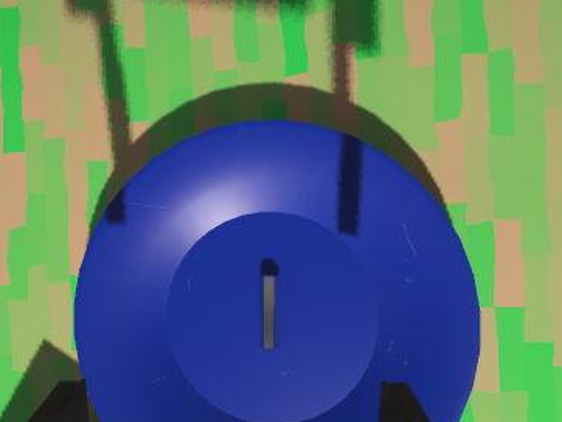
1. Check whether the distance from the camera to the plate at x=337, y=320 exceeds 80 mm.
yes
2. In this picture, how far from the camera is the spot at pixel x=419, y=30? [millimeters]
197
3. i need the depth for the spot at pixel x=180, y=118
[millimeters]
205
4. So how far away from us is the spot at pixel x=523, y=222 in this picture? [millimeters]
188
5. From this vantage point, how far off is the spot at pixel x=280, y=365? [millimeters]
190
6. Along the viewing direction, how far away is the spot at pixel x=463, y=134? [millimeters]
192
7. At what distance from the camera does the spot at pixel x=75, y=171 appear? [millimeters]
209
